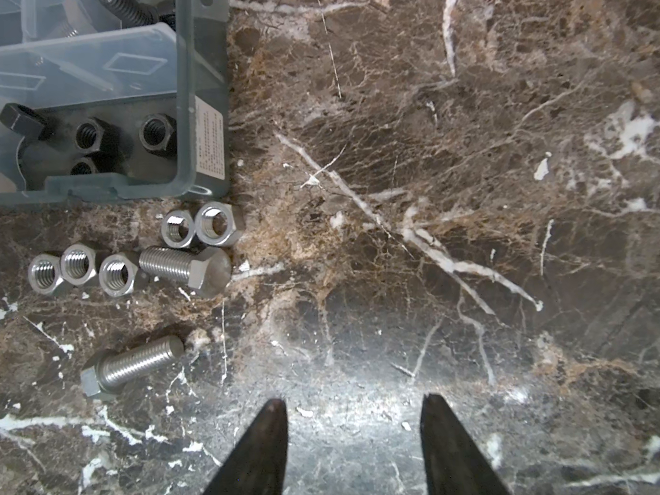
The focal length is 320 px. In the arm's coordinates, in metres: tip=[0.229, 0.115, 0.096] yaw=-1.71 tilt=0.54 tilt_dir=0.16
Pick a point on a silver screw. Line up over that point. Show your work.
Silver screw: at (108, 371)
Going straight down, the gripper lands at: (379, 335)
Error right in the picture ~ -0.152 m
Error up in the picture ~ -0.020 m
Picture right, in the arm's axes = (cos(yaw), sin(yaw)) = (cos(-1.71), sin(-1.71)) = (-0.139, -0.990)
Picture up, in the arm's axes = (-sin(yaw), cos(yaw)) = (0.990, -0.139)
Move = error right * picture right + error up * picture up = -0.152 * (-0.139, -0.990) + (-0.020) * (0.990, -0.139) = (0.001, 0.153) m
New position = tip + move = (0.229, 0.115) + (0.001, 0.153) = (0.230, 0.268) m
Length of the move = sqrt(0.001**2 + 0.153**2) = 0.153 m
Already lined up (within 0.02 m)? 0.153 >= 0.02, so no
